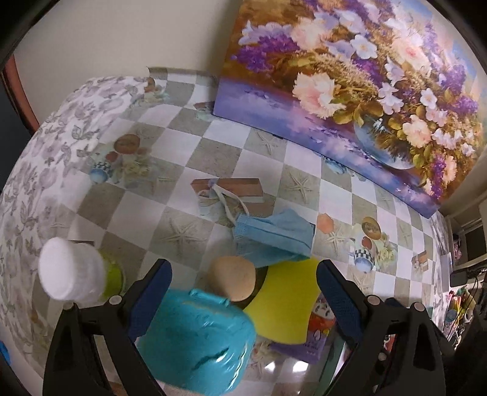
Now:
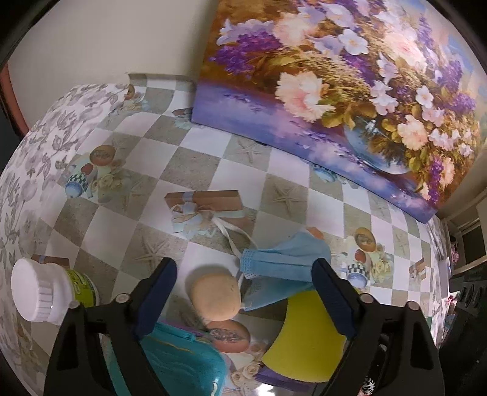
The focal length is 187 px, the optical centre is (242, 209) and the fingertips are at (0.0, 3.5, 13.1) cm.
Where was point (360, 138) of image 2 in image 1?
[368, 135]
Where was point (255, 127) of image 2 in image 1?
[273, 121]
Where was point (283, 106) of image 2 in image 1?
[299, 103]
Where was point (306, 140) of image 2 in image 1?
[319, 135]
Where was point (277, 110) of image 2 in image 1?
[293, 107]
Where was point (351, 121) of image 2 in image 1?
[360, 118]
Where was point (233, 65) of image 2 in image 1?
[254, 64]
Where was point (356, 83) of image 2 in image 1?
[365, 85]
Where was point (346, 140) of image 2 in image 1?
[356, 136]
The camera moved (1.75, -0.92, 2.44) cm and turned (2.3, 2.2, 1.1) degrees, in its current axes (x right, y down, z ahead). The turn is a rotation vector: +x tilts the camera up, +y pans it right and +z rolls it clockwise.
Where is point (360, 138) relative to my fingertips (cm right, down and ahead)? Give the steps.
Match in image 1: (368, 135)
Lens distortion: too large to triangulate
Depth by eye ≈ 23.5 cm
Right of the camera ≈ 18.4 cm
Down from the camera ≈ -11.1 cm
From the fingertips = (right, down, depth) - fingertips = (18.4, -11.1, 23.5) - (0.0, 3.5, 13.1) = (18.4, -14.6, 10.4) cm
Would the fingertips close on that exact spot? no
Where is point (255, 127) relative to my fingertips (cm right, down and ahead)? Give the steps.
Match in image 1: (273, 121)
Lens distortion: small
With the camera's turn undone = (273, 121) rotated by (-2.3, -2.2, -1.1) degrees = (264, 130)
Parallax in x = 264 - 255 = 9 px, too small to triangulate
Depth by eye ≈ 26.4 cm
Right of the camera ≈ 2.0 cm
Down from the camera ≈ -12.4 cm
From the fingertips = (right, down, depth) - fingertips = (2.0, -12.4, 26.4) - (0.0, 3.5, 13.1) = (2.0, -15.9, 13.3) cm
Would the fingertips close on that exact spot? no
